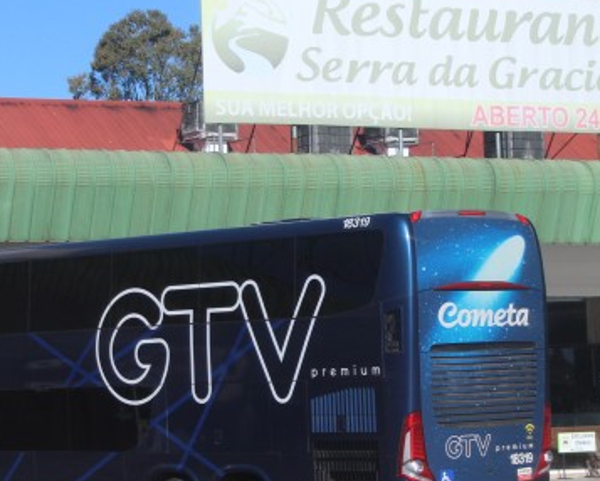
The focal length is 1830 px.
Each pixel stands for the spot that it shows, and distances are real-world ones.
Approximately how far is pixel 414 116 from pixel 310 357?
16.7m

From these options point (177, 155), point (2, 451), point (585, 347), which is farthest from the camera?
point (585, 347)

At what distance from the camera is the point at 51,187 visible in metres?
32.6

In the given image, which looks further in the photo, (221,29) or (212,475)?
(221,29)

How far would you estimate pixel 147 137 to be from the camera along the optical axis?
3988 centimetres

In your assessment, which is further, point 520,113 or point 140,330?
point 520,113

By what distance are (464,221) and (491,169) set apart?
15994mm

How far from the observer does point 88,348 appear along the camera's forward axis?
73.6 ft

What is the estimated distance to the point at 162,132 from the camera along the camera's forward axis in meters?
40.3

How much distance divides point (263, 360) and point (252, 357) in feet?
0.56

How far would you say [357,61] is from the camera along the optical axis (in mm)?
35817

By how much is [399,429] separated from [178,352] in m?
3.41

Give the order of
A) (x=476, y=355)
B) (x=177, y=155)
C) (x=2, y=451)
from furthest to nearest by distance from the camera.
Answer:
(x=177, y=155) → (x=2, y=451) → (x=476, y=355)

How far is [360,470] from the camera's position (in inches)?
770

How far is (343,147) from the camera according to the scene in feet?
130

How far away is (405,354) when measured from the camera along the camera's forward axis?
19191 mm

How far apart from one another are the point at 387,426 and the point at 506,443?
5.33 ft

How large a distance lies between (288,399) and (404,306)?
1919 millimetres

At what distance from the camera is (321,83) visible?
35.4 m

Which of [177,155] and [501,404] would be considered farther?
[177,155]

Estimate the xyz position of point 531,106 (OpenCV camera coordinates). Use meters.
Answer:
(4.68, -2.70, 37.34)

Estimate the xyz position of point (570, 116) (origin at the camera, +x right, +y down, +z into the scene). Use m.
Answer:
(5.51, -2.51, 37.66)

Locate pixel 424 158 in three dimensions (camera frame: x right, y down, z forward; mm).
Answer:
(2388, -1566, 35400)
